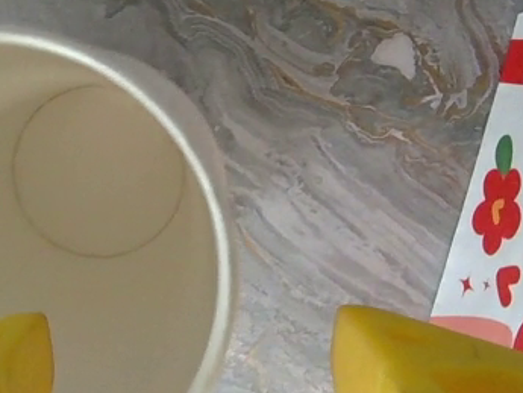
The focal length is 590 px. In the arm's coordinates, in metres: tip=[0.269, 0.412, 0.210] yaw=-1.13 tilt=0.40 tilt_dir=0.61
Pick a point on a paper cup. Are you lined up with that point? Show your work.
Paper cup: at (72, 188)
Spot straight below the gripper: (198, 309)
Gap right in the picture ~ -0.053 m
Gap up in the picture ~ 0.003 m
Picture right, in the arm's axes = (cos(yaw), sin(yaw)) = (cos(-1.13), sin(-1.13)) = (0.427, -0.904)
Picture up, in the arm's axes = (-sin(yaw), cos(yaw)) = (0.904, 0.427)
Move = gap right * picture right + gap up * picture up = -0.053 * (0.427, -0.904) + 0.003 * (0.904, 0.427) = (-0.020, 0.049) m
Goal = tip + move = (0.269, 0.412) + (-0.020, 0.049) = (0.249, 0.461) m
Distance to move = sqrt((-0.020)**2 + 0.049**2) = 0.053 m
Lined up (within 0.02 m)? 0.053 >= 0.02, so no
